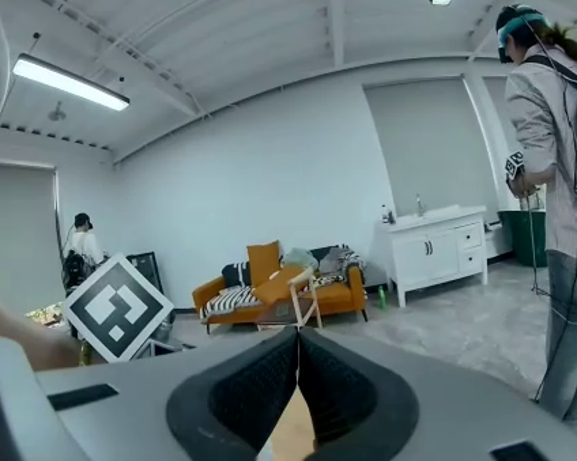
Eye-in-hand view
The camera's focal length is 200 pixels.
| the spot at pixel (354, 104) or the spot at pixel (199, 125) farther away | spot at pixel (199, 125) |
| depth at the spot at pixel (257, 253) (feet) | 7.7 |
| true distance the spot at pixel (257, 253) to the spot at pixel (354, 104) (feet) | 7.0 |
| the spot at pixel (451, 233) camera range (feet) | 5.2 |
| camera depth of the spot at pixel (255, 219) (feet) | 8.1 |
| viewer distance to the spot at pixel (214, 110) (feet) | 7.9 |
| sensor-to-spot at pixel (202, 208) distance (feet) | 8.6 |
